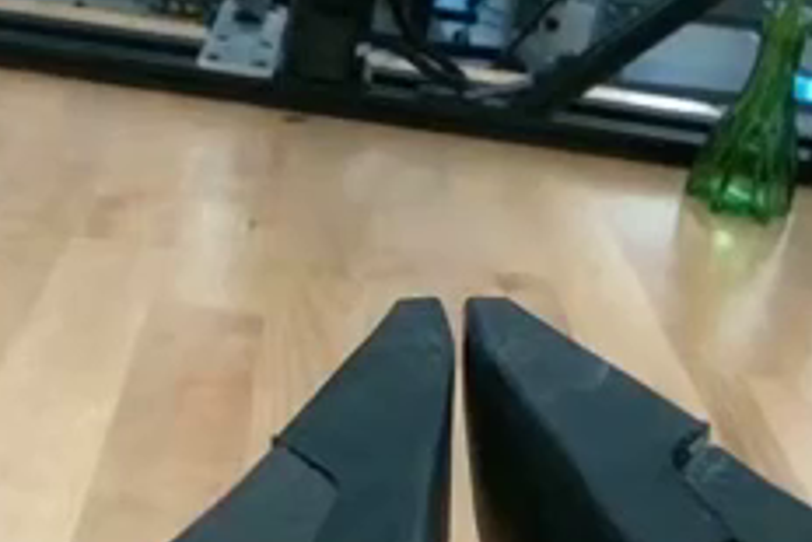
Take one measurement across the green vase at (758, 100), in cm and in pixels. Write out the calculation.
Actual span ≈ 12.9 cm
Edge pixels: (734, 216), (778, 11)
Span in pixels = √((778 − 734)² + (216 − 11)²) = 210 px
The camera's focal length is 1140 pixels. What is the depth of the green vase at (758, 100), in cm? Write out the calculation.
Distance from the camera = focal length × actual span ÷ span in pixels = 1140 × 12.9 ÷ 210 = 70.0 cm
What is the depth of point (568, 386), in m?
0.085
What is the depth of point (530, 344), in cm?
9.4
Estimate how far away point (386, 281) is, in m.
0.549
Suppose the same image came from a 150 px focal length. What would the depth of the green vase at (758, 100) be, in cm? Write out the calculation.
Distance from the camera = focal length × actual span ÷ span in pixels = 150 × 12.9 ÷ 210 = 9.2 cm
